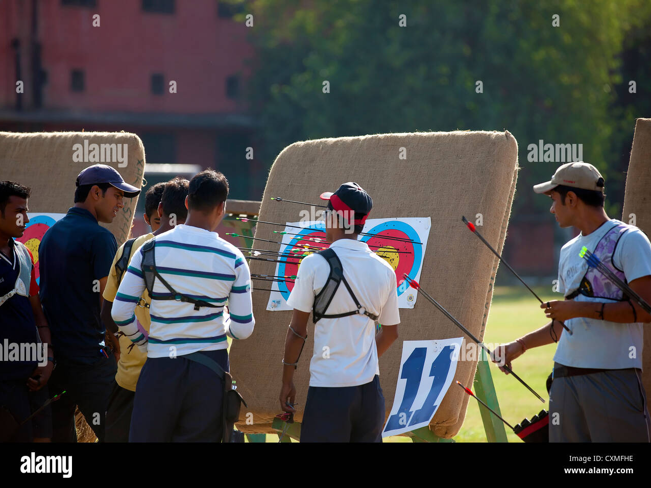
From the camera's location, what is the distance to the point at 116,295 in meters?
6.24

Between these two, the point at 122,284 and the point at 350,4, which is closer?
the point at 122,284

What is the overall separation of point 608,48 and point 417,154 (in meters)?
46.4

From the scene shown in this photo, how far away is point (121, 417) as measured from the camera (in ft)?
23.7

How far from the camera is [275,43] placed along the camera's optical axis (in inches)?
2220

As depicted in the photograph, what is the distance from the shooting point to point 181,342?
19.9 feet

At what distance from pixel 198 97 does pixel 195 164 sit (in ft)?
9.35

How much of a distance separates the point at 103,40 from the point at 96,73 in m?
1.19

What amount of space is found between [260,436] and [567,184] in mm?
4410

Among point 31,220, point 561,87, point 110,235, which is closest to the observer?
point 110,235

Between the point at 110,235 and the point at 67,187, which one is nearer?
the point at 110,235

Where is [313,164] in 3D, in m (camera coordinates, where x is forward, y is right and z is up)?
(9.66, -0.08, 0.53)

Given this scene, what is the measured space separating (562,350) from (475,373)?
4.51 ft

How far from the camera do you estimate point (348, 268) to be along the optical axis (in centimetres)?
602

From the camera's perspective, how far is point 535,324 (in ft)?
81.8

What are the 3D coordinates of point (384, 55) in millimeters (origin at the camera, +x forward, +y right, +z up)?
(51873, 2093, 6726)

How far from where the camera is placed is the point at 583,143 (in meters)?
51.7

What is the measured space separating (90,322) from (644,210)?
3.11 meters

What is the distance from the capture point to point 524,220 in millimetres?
56368

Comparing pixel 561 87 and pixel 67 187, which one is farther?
pixel 561 87

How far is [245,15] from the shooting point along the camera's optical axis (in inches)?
2111

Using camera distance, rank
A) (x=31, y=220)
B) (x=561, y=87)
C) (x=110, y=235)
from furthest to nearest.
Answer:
(x=561, y=87), (x=31, y=220), (x=110, y=235)

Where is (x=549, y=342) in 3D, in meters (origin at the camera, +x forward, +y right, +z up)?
(6.65, 1.02, -0.45)
